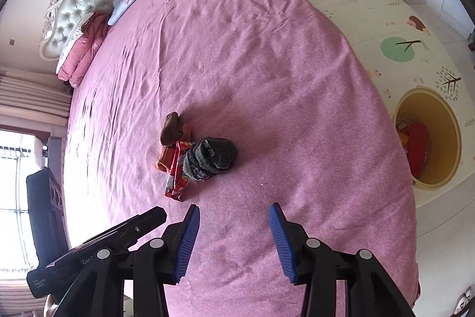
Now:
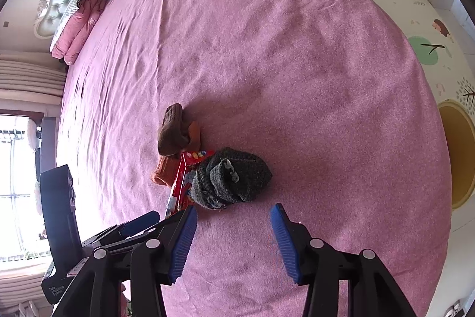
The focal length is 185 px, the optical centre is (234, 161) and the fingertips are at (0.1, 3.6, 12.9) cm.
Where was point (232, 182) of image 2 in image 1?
[209, 156]
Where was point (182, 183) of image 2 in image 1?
[177, 163]
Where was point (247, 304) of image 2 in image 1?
[231, 268]
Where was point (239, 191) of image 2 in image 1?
[214, 161]
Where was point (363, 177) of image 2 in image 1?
[305, 145]
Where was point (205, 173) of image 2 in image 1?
[192, 152]
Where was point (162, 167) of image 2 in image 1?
[163, 155]
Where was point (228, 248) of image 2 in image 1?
[212, 215]
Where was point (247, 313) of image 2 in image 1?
[232, 278]
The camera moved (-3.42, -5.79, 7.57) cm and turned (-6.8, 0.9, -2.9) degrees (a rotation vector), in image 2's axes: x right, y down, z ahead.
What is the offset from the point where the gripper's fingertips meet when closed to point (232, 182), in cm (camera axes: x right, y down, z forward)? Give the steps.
Match in image 1: (209, 156)
Lens distortion: small
Corrected for the turn = (209, 156) rotated by (6.8, -0.9, 2.9) degrees = (207, 132)
Shift in y = 132 - 182 = -50 px
Pixels from centre = 132 - 161 = -29 px
Depth = (focal length * move down - pixels from centre * move ahead) / shift = (185 * (-5.79) - (-29) * 7.57) / (-50) = (-1071.15 - (-219.53)) / (-50) = -851.62 / (-50) = 17.0 cm
Right of the camera = (x - centre x) * depth / focal length = (232 - 234) * 17.0 / 185 = -0.2 cm
Down from the camera = (y - centre y) * depth / focal length = (182 - 161) * 17.0 / 185 = 1.9 cm
Offset = (right, down, depth) - fingertips = (-0.2, 1.9, 17.0) - (0.1, 3.6, 12.9) = (-0.3, -1.7, 4.1) cm
Is that point where the fingertips would close? no
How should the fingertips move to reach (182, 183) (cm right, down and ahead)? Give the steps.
Match in image 1: (177, 163)
Lens distortion: small
Corrected for the turn = (177, 163) rotated by (6.8, -0.9, 2.9) degrees = (174, 138)
Shift in y = 138 - 183 = -45 px
Pixels from centre = 138 - 161 = -23 px
Depth = (focal length * move down - pixels from centre * move ahead) / shift = (185 * (-5.79) - (-23) * 7.57) / (-45) = (-1071.15 - (-174.11)) / (-45) = -897.04 / (-45) = 19.9 cm
Right of the camera = (x - centre x) * depth / focal length = (182 - 234) * 19.9 / 185 = -5.6 cm
Down from the camera = (y - centre y) * depth / focal length = (183 - 161) * 19.9 / 185 = 2.4 cm
Offset = (right, down, depth) - fingertips = (-5.6, 2.4, 19.9) - (0.1, 3.6, 12.9) = (-5.7, -1.2, 7.0) cm
Is that point where the fingertips would close? no
